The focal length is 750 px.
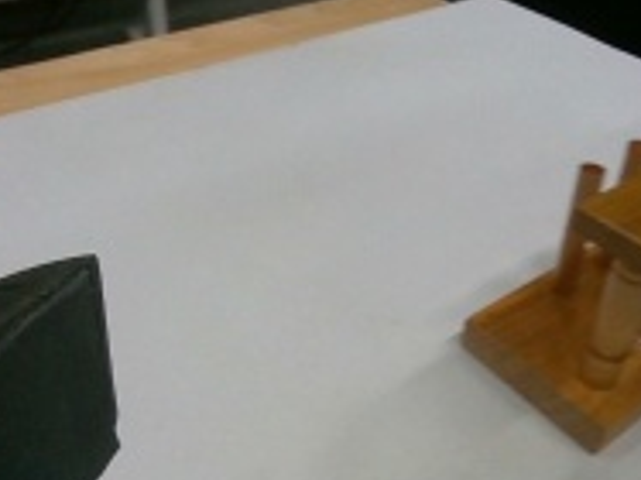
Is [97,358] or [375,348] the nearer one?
[97,358]

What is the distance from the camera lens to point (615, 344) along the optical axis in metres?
0.241

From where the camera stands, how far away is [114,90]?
17.64 inches

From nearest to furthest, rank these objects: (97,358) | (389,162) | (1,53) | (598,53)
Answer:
1. (97,358)
2. (389,162)
3. (598,53)
4. (1,53)

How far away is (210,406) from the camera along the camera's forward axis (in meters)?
0.264

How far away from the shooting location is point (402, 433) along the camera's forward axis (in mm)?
255

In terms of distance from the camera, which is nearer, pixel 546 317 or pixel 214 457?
pixel 214 457

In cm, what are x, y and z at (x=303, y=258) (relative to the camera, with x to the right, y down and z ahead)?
(-0.7, 0.8, 33.1)

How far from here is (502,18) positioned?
22.58 inches

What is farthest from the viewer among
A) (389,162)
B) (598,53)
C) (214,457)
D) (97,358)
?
(598,53)

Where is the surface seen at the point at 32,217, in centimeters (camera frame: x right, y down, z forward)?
(-12.7, -1.0, 34.8)

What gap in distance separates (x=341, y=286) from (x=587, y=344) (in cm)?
10.8

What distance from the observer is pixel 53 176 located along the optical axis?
37.5 cm

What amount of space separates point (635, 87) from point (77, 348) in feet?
1.582

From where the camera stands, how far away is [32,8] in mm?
2132

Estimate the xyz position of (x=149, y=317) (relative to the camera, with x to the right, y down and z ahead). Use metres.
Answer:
(-0.066, 0.030, 0.299)

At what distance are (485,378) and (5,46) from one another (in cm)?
192.7

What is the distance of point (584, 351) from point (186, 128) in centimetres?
25.1

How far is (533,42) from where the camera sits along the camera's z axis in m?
0.536

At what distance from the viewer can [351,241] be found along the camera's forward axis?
0.341 meters

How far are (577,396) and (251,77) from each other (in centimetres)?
29.9

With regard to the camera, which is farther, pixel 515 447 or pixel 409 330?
pixel 409 330

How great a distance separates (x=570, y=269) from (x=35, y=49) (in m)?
1.886
